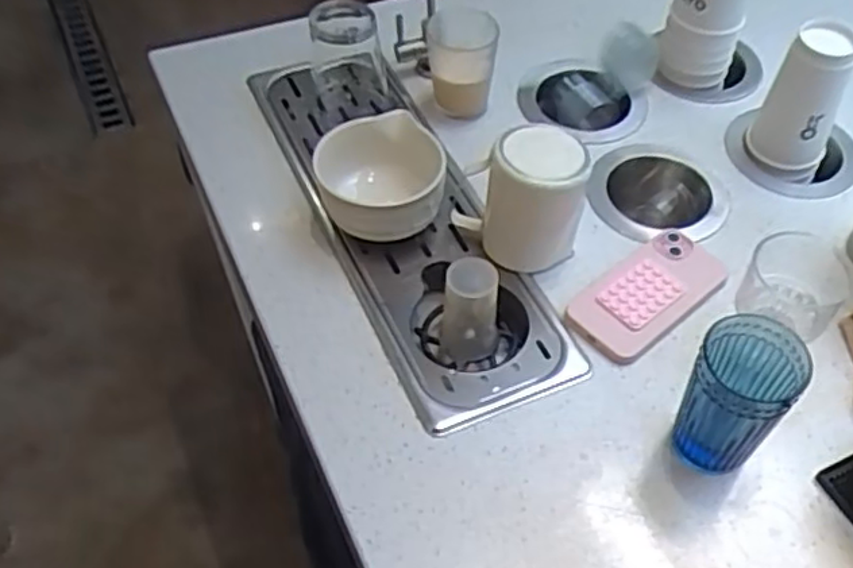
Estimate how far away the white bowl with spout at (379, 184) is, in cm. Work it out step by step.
Endpoints: (313, 175), (446, 175)
Physical size ≈ 13.0 cm
Size in the image = 446 − 313 = 133 px
Focal length ≈ 780 px
Depth = focal length × physical size ÷ size in the image = 780 × 13.0 ÷ 133 = 76.2 cm
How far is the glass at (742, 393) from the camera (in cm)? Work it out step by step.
Endpoints: (777, 320), (702, 469)
Physical size ≈ 13.4 cm
Size in the image = √((777 − 702)² + (469 − 320)²) = 167 px
Depth = focal length × physical size ÷ size in the image = 780 × 13.4 ÷ 167 = 62.6 cm
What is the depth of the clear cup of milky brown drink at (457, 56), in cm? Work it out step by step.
Endpoints: (467, 7), (451, 117)
Physical size ≈ 12.4 cm
Size in the image = √((467 − 451)² + (117 − 7)²) = 111 px
Depth = focal length × physical size ÷ size in the image = 780 × 12.4 ÷ 111 = 87.1 cm
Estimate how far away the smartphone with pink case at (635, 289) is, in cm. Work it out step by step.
Endpoints: (589, 341), (701, 246)
Physical size ≈ 14.1 cm
Size in the image = √((701 − 589)² + (341 − 246)²) = 147 px
Depth = focal length × physical size ÷ size in the image = 780 × 14.1 ÷ 147 = 74.8 cm
